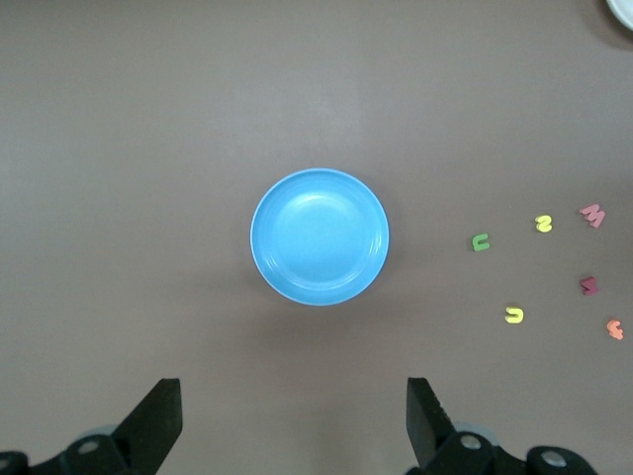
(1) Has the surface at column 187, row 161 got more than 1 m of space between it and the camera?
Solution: No
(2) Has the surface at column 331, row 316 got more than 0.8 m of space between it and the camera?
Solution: No
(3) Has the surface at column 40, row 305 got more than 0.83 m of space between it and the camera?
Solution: No
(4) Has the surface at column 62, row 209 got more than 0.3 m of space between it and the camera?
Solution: Yes
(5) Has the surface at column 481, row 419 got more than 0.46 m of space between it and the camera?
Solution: Yes
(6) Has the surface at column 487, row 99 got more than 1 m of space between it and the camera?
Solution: No
